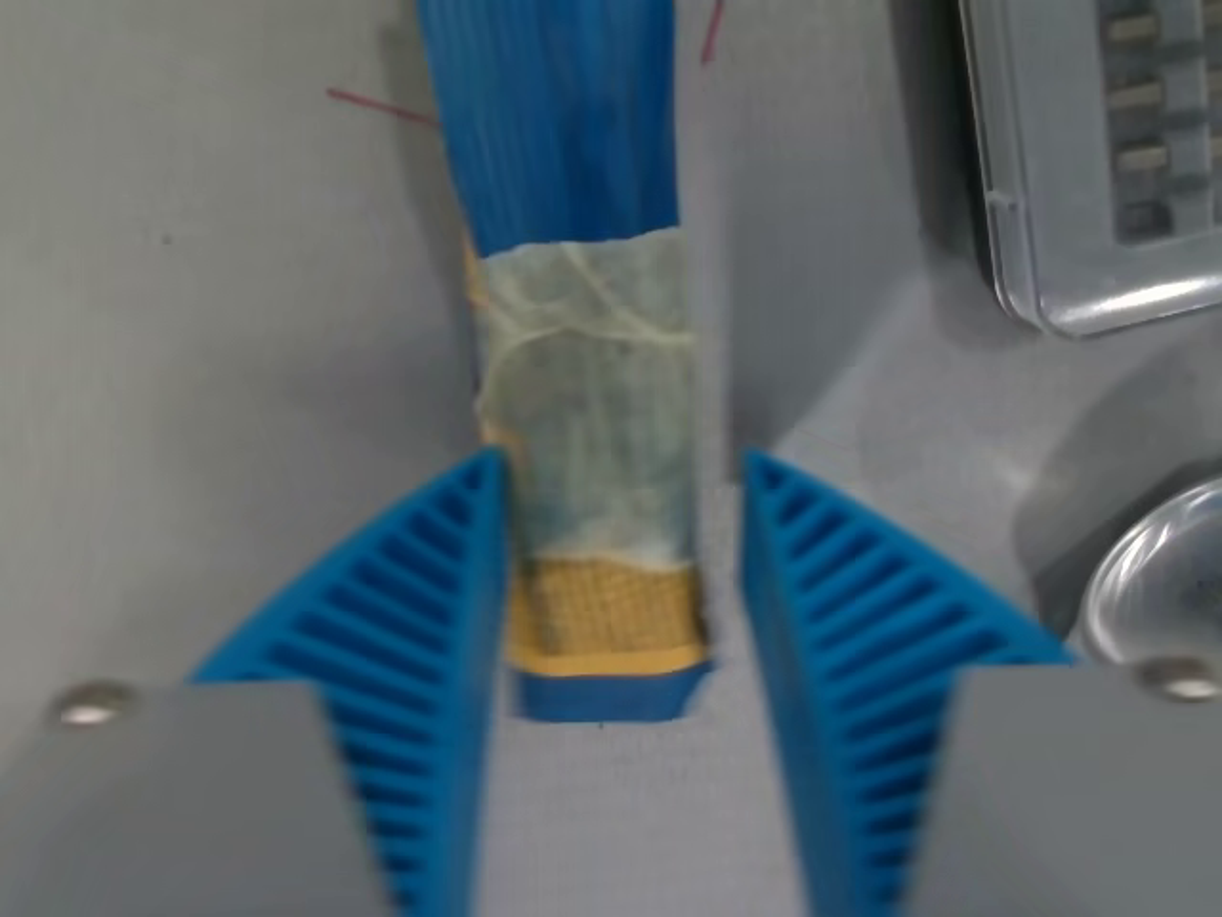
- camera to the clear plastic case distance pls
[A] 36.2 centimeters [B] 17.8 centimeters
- B
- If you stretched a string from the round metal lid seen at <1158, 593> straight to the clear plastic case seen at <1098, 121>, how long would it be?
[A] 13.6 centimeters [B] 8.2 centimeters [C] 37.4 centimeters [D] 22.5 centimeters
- B
